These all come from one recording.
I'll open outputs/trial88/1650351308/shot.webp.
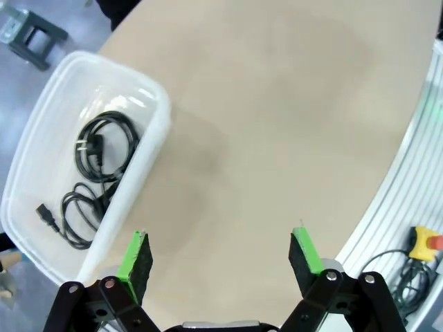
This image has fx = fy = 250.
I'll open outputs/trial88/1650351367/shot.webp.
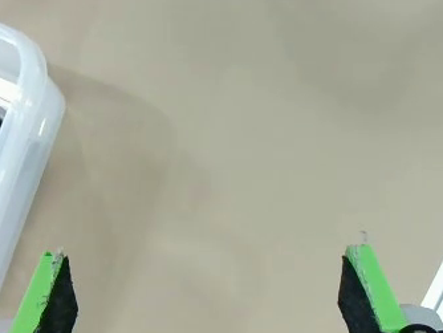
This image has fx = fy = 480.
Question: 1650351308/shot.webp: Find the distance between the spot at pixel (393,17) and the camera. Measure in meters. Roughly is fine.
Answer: 0.40 m

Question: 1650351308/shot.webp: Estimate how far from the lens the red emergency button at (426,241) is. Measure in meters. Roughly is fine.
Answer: 0.45 m

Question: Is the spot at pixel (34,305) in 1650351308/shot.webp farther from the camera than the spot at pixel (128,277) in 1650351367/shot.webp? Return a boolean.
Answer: True

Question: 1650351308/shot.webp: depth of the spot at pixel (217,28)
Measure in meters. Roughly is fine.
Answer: 0.42 m

